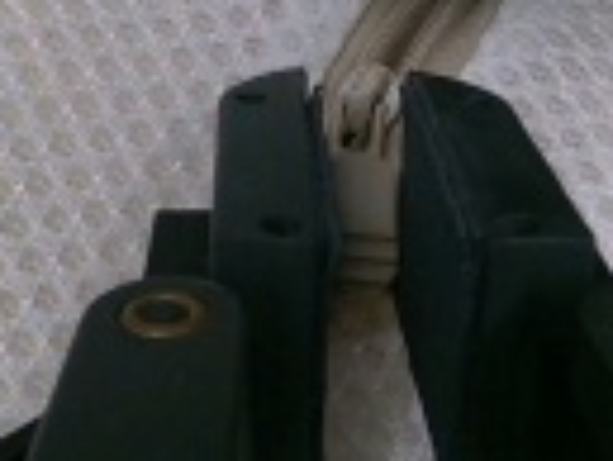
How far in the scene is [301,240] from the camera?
0.067m

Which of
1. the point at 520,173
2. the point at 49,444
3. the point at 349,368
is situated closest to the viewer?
the point at 49,444

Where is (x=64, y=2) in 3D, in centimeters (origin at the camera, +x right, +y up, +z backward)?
(-2.9, 2.7, -11.9)

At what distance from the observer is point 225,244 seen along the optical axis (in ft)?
0.220

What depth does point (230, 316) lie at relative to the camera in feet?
0.205

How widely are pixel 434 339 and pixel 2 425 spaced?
0.159 feet

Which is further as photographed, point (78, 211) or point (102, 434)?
point (78, 211)

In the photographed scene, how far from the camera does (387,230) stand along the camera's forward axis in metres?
0.096

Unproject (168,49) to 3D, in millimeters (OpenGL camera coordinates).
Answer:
(-16, 21, -119)

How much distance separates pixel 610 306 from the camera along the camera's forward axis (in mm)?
62

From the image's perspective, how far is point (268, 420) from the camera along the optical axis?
0.229 ft

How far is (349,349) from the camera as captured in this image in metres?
0.103

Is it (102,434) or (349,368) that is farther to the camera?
(349,368)

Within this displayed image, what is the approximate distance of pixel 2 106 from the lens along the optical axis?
116 millimetres

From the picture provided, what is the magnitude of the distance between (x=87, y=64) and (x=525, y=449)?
0.070m

